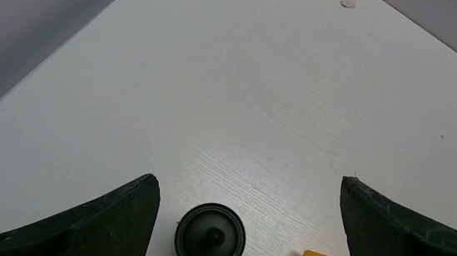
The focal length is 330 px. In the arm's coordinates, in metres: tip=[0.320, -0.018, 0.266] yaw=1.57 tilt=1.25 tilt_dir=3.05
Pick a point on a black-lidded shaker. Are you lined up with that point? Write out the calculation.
Black-lidded shaker: pixel (210, 239)
Spot straight below the gripper: (210, 220)
Gap right in the image ≈ 0.001 m
Gap up in the image ≈ -0.016 m
Image right, in the arm's axes = (cos(yaw), sin(yaw)) = (cos(1.57), sin(1.57)) = (0.001, 1.000)
Image up, in the arm's axes = (-sin(yaw), cos(yaw)) = (-1.000, 0.001)
Move = gap right × image right + gap up × image up = 0.001 × (0.001, 1.000) + (-0.016) × (-1.000, 0.001) = (0.016, 0.001) m
Target = tip + move = (0.320, -0.018) + (0.016, 0.001) = (0.336, -0.017) m
Distance to move = √(0.016² + 0.001²) = 0.016 m
Lined up (within 0.02 m)? 0.016 < 0.02, so yes
